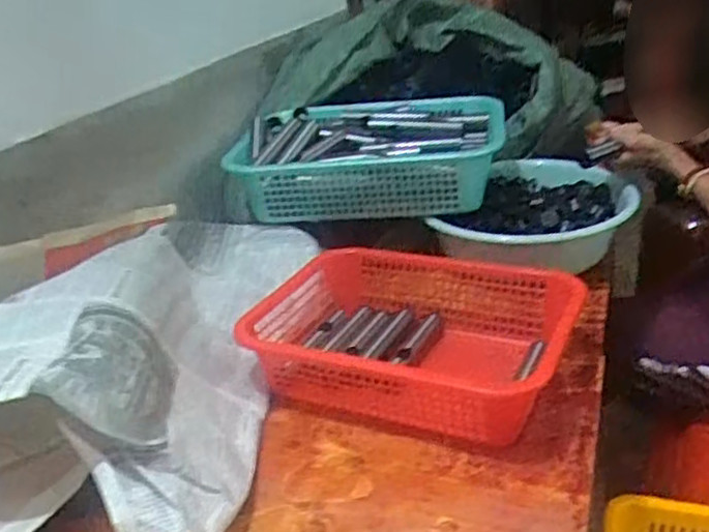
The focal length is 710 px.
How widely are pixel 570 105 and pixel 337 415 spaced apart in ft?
2.21

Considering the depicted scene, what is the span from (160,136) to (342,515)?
1.662 ft

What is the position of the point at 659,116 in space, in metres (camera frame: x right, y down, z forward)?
(0.385, -0.189, 0.893)

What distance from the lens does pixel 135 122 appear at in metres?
0.82

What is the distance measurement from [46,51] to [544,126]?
74.4 cm

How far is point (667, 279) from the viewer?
3.187 feet

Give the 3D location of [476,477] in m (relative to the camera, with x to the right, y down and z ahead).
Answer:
(0.111, 0.192, 0.643)

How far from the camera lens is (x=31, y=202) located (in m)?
0.73

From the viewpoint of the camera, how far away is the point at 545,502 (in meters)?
0.60

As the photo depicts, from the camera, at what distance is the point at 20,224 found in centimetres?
72.9

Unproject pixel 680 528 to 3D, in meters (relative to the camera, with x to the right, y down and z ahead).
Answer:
(0.454, 0.365, 0.985)

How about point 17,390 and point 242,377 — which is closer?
point 17,390

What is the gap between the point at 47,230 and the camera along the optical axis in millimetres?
766

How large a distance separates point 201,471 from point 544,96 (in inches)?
29.94

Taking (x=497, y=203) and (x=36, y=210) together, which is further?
(x=497, y=203)

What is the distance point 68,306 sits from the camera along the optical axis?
0.66 metres

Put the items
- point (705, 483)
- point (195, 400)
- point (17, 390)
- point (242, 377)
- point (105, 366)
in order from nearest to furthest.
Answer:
1. point (17, 390)
2. point (105, 366)
3. point (195, 400)
4. point (242, 377)
5. point (705, 483)

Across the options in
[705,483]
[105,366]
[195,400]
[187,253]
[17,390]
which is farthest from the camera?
[705,483]

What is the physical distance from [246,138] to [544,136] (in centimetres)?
46.3

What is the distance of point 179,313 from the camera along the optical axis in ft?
2.53

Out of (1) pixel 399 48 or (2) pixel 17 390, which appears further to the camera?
(1) pixel 399 48

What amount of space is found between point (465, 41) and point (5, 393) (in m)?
0.83

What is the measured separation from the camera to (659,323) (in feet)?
3.21
